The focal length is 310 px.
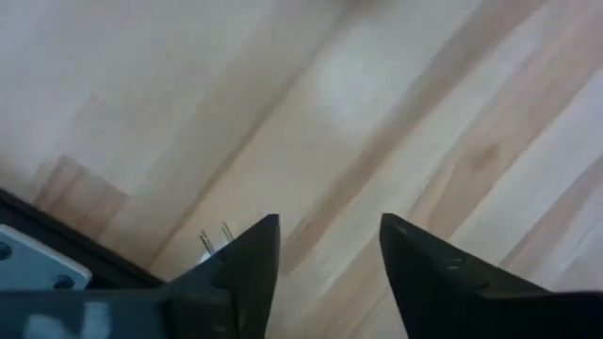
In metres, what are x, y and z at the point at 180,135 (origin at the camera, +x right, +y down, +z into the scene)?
(-0.068, -0.020, 0.167)

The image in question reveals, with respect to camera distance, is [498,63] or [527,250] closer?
[498,63]

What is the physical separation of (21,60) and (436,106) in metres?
0.222

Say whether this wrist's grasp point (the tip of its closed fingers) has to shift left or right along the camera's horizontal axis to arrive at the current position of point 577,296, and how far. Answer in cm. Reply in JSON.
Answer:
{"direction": "right", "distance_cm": 2.5}

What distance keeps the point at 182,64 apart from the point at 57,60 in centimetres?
6.0

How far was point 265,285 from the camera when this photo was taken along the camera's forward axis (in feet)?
0.262

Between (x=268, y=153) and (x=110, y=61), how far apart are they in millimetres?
94

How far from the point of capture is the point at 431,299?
72mm

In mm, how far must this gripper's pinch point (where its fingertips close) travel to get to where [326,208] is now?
78

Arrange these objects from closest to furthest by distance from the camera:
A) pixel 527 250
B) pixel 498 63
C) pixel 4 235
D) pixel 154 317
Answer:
pixel 154 317, pixel 4 235, pixel 498 63, pixel 527 250

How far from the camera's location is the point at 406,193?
19.2 centimetres

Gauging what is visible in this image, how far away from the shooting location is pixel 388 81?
0.574 ft

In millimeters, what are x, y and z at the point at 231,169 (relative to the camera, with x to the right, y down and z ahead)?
(-42, -2, 174)

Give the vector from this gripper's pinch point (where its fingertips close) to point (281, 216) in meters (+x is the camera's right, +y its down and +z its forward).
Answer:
(-0.024, 0.007, 0.075)

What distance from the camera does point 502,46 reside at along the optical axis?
0.587 ft

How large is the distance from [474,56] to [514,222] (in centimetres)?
11.5

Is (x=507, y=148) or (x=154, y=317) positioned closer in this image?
(x=154, y=317)

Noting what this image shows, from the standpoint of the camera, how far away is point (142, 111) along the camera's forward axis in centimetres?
16.1

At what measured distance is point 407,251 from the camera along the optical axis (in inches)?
3.27

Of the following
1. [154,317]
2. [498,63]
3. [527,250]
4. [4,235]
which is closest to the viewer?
[154,317]

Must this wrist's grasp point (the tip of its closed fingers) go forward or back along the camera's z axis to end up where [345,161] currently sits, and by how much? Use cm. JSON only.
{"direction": "forward", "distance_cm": 7.3}

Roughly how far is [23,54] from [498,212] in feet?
0.943

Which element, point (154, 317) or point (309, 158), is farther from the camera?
point (309, 158)

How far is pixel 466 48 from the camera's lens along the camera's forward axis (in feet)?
0.579

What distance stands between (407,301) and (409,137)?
0.120m

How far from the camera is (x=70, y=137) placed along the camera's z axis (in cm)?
15.9

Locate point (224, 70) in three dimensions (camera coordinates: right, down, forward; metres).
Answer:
(-0.042, -0.055, 0.162)
